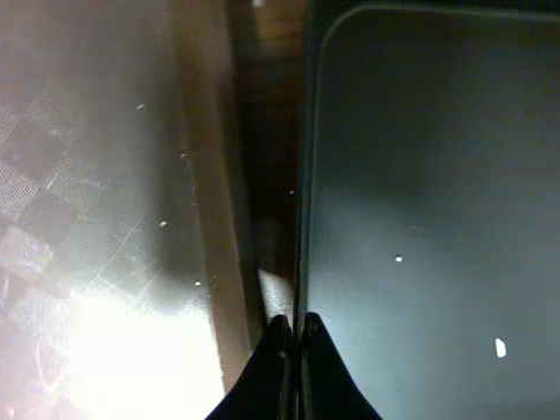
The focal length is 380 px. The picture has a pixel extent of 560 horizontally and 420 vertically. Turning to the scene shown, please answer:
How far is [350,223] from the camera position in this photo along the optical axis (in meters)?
0.105

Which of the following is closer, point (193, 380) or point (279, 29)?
point (279, 29)

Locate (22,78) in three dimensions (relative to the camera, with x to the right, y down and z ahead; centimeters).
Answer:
(-6.2, -3.2, 9.2)

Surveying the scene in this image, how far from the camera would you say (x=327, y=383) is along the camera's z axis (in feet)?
0.211

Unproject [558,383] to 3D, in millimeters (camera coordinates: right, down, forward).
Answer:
(93, 58, 123)

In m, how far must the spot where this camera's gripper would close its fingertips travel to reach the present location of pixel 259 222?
0.033

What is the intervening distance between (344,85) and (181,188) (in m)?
0.050

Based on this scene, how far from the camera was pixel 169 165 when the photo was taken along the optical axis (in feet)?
0.323

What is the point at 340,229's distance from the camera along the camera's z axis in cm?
10.5

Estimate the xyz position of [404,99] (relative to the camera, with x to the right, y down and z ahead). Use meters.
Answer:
(0.032, -0.029, 0.097)

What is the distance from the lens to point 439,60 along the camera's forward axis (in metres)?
0.094

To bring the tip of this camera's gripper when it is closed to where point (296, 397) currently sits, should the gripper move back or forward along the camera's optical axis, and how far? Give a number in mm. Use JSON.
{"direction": "back", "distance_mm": 29}

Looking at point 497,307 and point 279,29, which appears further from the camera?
point 497,307

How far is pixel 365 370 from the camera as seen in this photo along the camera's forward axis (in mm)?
116

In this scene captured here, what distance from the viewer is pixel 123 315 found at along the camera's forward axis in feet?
0.356

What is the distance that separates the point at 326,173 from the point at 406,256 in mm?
34

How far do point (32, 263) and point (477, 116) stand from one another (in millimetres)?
125

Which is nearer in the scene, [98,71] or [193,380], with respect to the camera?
[98,71]

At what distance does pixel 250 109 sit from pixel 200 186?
0.079 feet

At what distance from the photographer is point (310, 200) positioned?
10.3cm

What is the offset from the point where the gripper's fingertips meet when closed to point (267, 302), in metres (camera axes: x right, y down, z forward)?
(-0.006, -0.008, 0.014)

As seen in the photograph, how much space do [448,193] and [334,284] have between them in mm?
41

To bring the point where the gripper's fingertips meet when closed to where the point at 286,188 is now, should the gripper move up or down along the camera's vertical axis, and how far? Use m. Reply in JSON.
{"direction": "up", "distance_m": 0.040}

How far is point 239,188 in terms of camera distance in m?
0.102

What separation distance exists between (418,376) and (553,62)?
0.098 meters
